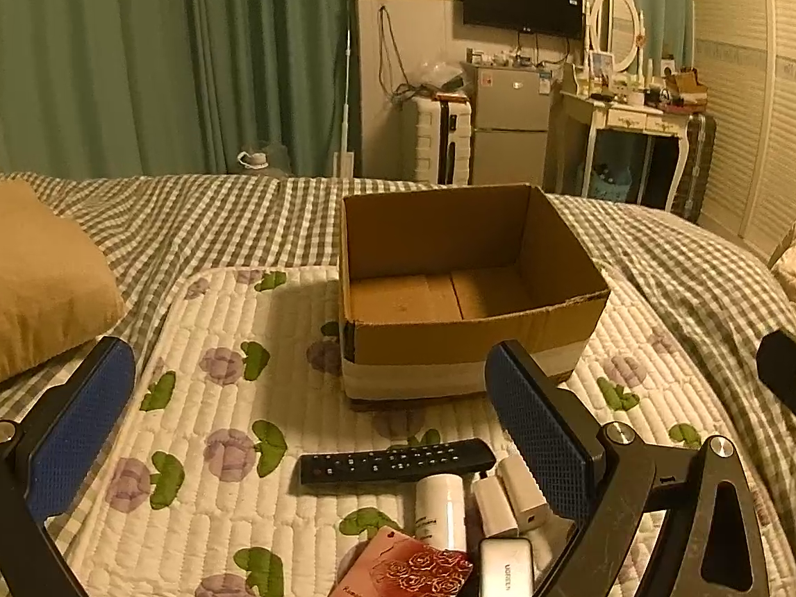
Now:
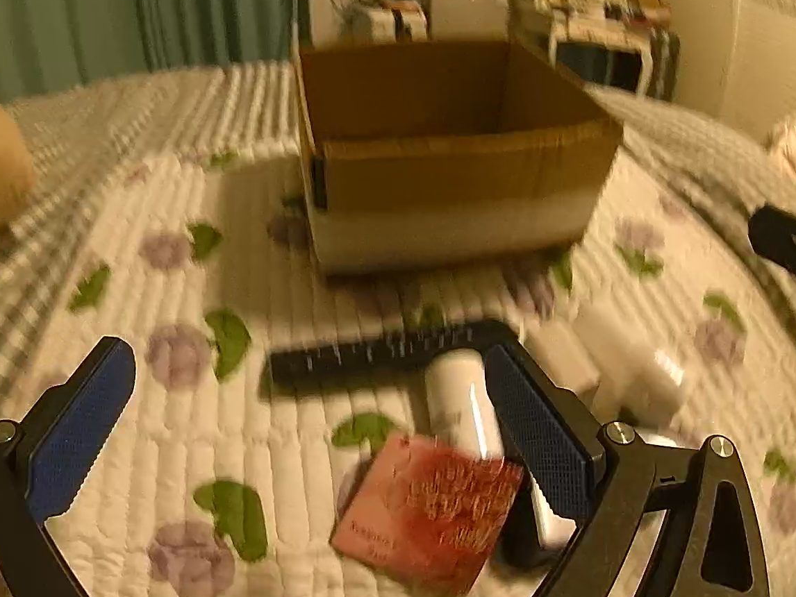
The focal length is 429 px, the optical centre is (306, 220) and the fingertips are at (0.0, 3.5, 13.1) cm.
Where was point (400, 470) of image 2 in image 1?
[385, 553]
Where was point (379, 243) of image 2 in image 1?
[394, 383]
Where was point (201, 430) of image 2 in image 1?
[243, 512]
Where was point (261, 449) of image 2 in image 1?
[287, 529]
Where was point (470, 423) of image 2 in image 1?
[443, 526]
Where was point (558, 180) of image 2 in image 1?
[545, 339]
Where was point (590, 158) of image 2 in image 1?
[576, 318]
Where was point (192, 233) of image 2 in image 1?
[244, 351]
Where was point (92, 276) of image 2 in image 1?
[160, 380]
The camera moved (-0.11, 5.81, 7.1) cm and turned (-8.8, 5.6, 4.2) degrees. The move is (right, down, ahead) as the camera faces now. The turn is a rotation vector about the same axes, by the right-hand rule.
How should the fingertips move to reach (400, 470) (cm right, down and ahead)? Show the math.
Match in image 1: (385, 553)
Lens distortion: too large to triangulate
Depth by eye ≈ 16.7 cm
Right of the camera ≈ 4.3 cm
Down from the camera ≈ 11.3 cm
From the fingertips = (right, down, depth) - fingertips = (4.3, 11.3, 16.7) - (0.0, 3.5, 13.1) = (4.3, 7.8, 3.6) cm
Would closing now pinch that exact spot? no
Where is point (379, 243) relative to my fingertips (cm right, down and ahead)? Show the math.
Match in image 1: (394, 383)
Lens distortion: too large to triangulate
Depth by eye ≈ 25.4 cm
Right of the camera = (x - centre x) · depth / focal length = (379 - 306) · 25.4 / 429 = 4.3 cm
Down from the camera = (y - centre y) · depth / focal length = (243 - 220) · 25.4 / 429 = 1.4 cm
From the fingertips = (right, down, depth) - fingertips = (4.3, 1.4, 25.4) - (0.0, 3.5, 13.1) = (4.3, -2.1, 12.3) cm
Would closing now pinch that exact spot? no
